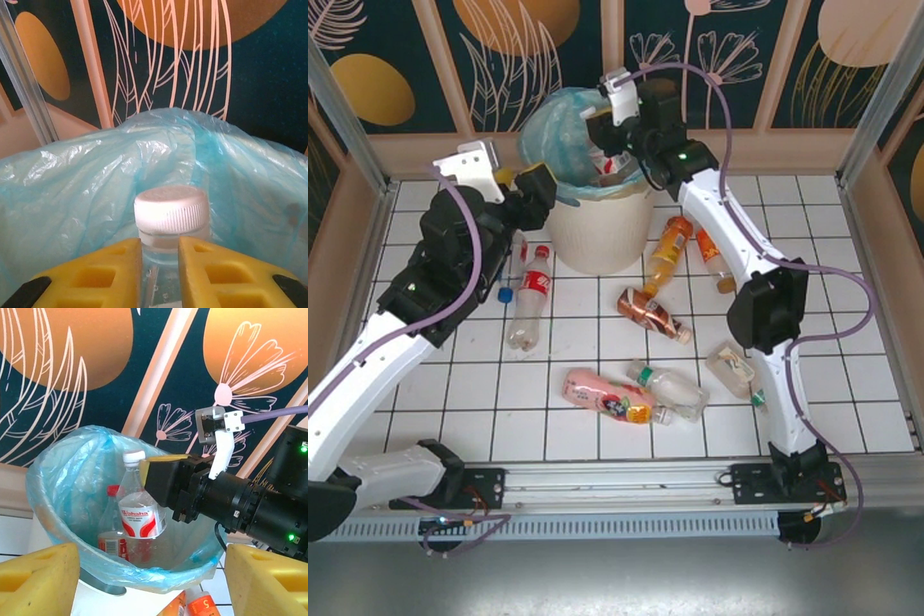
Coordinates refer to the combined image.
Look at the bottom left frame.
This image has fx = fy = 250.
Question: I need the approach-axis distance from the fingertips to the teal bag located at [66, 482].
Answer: Moving straight along its axis, the tool tip reaches the level of the teal bag located at [66, 482] after 25.2 cm.

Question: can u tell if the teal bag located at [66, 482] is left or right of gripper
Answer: To bring the tool in line with the teal bag located at [66, 482], nudge it left.

